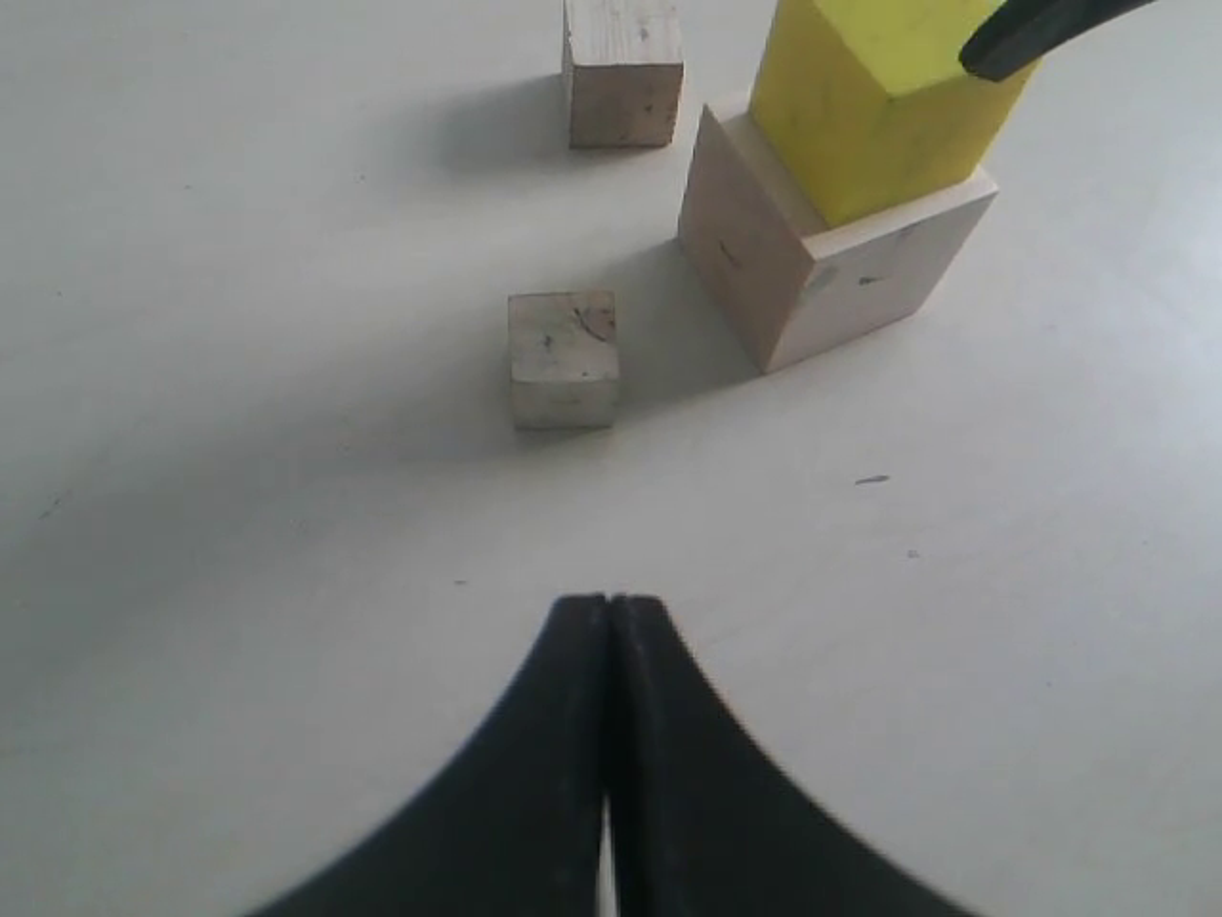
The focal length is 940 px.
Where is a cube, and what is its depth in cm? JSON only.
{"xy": [867, 106], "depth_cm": 28.4}
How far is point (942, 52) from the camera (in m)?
0.282
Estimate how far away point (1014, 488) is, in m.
0.373
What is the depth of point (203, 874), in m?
0.294
